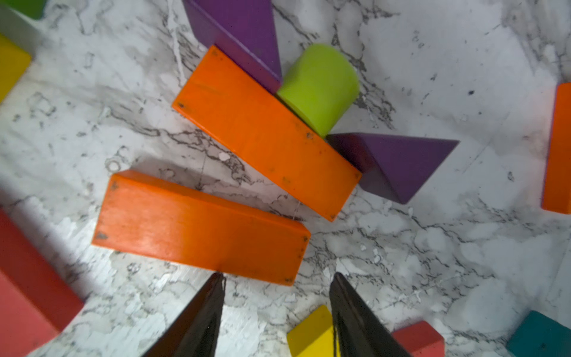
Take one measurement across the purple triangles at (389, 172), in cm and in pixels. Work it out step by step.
Real size ≈ 2.9 cm
Opposite edges: (387, 198), (392, 135)
Size in the image = √((392 - 387)² + (198 - 135)²) = 63 px
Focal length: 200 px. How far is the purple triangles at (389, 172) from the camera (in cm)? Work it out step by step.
Depth = focal length · real size / size in the image = 200 · 2.9 / 63 = 9.2 cm
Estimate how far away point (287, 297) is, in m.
0.12
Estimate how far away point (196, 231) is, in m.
0.09
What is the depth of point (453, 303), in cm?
15.1
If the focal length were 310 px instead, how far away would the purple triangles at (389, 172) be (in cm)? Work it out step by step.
Depth = focal length · real size / size in the image = 310 · 2.9 / 63 = 14.3 cm
